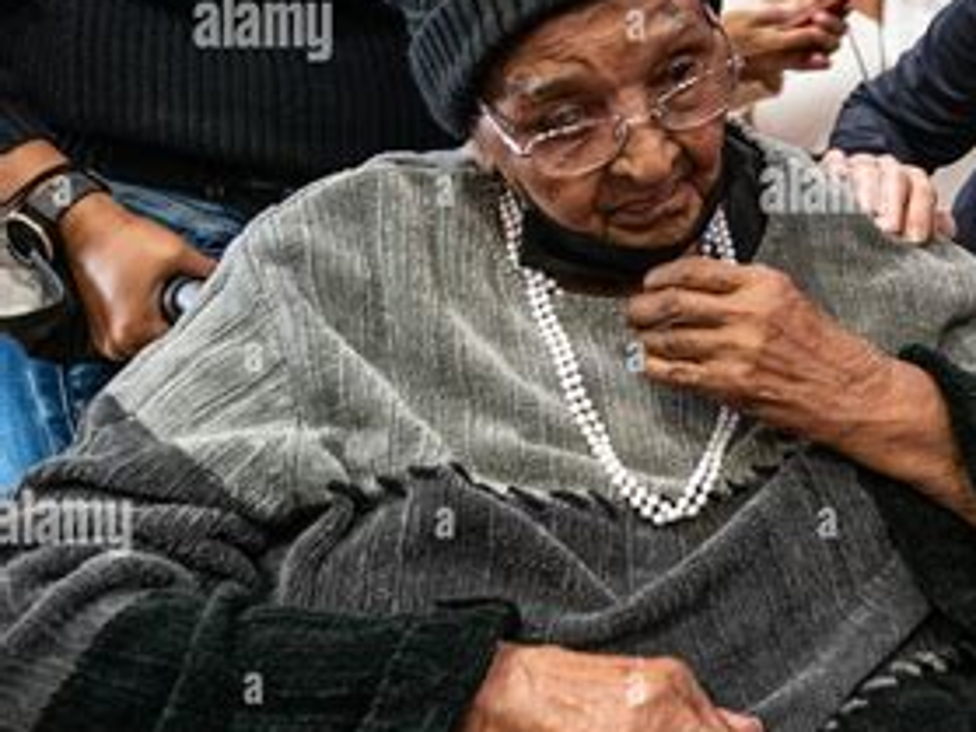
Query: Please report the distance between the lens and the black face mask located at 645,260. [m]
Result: From where the picture was taken, the black face mask located at 645,260 is about 1.7 m away.
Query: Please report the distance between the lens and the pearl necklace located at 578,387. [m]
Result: From where the picture was taken, the pearl necklace located at 578,387 is about 1.7 m away.
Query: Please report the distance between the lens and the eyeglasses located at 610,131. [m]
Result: From where the picture was taken, the eyeglasses located at 610,131 is about 1.7 m away.
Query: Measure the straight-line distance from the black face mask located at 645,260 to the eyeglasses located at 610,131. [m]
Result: The distance separating the black face mask located at 645,260 and the eyeglasses located at 610,131 is roughly 0.1 m.
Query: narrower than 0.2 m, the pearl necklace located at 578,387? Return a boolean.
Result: True
